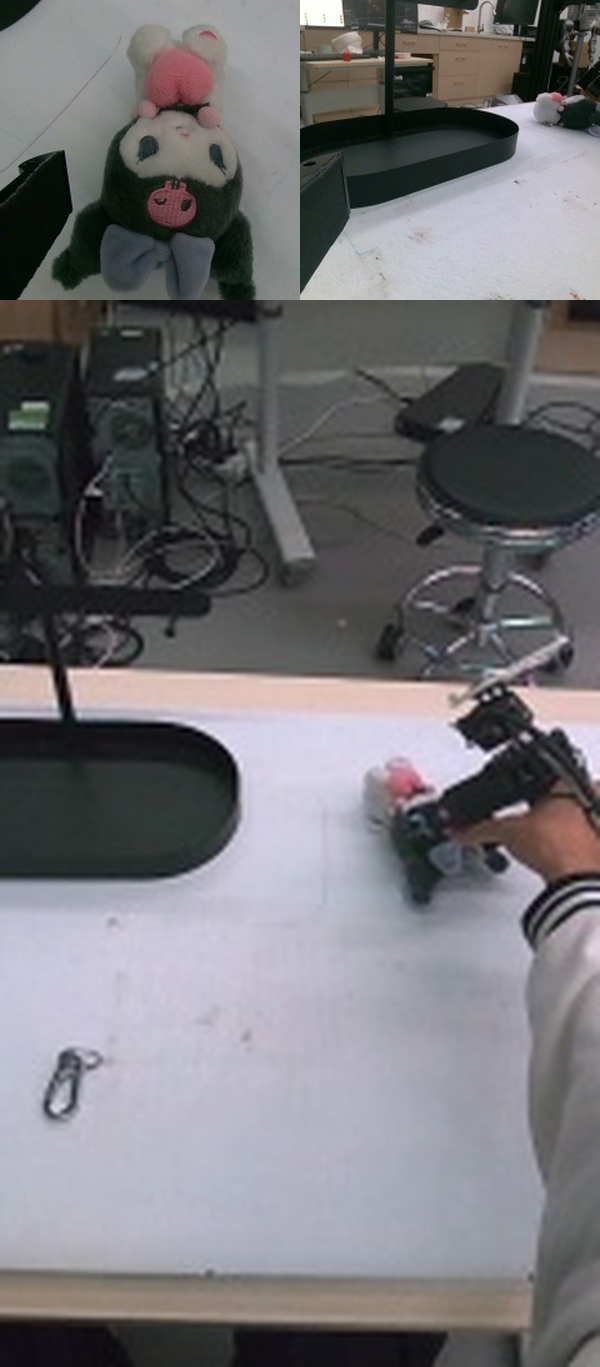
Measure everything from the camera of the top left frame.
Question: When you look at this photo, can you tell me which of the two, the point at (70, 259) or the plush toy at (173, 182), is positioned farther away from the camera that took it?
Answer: point at (70, 259)

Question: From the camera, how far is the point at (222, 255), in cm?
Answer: 11.6

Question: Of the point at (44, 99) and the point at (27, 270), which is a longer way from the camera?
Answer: point at (44, 99)

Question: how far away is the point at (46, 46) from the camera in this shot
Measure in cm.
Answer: 18.7

